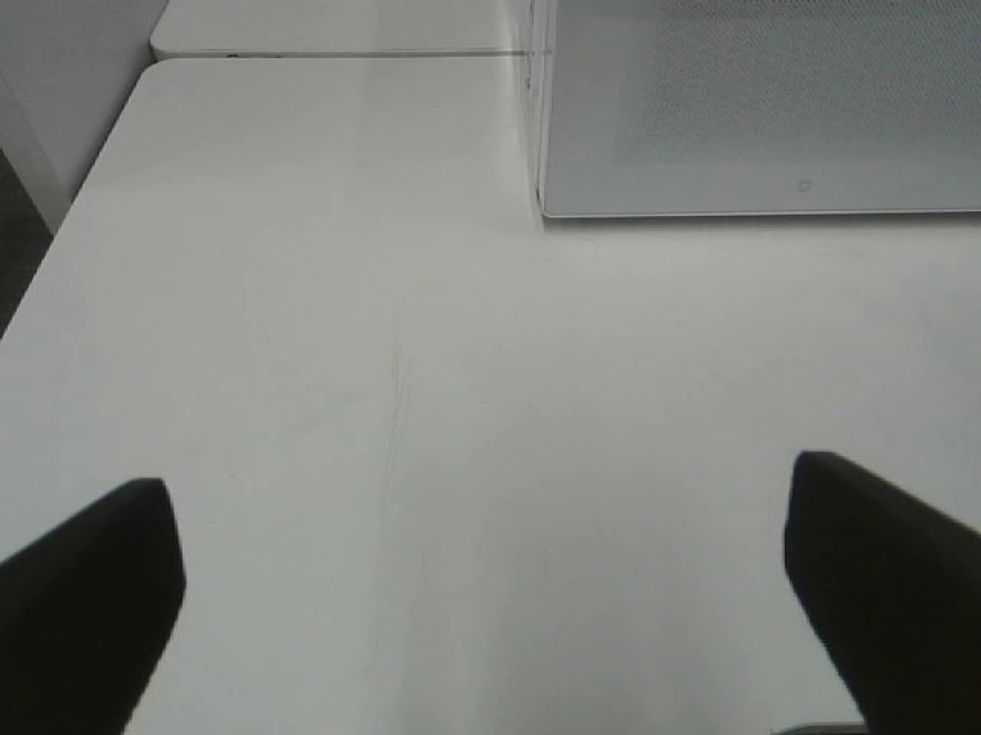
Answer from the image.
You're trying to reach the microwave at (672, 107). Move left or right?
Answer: Right
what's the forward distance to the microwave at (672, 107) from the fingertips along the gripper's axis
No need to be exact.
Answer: 39 cm
